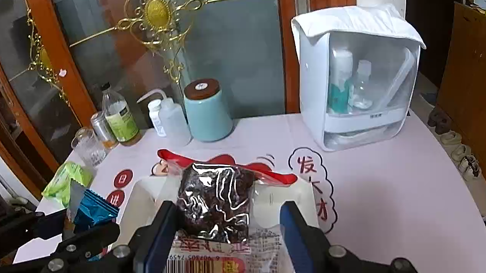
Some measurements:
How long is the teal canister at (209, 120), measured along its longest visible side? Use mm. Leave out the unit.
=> 157
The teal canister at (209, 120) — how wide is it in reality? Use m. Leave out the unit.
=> 0.094
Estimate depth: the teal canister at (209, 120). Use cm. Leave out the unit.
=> 54.9
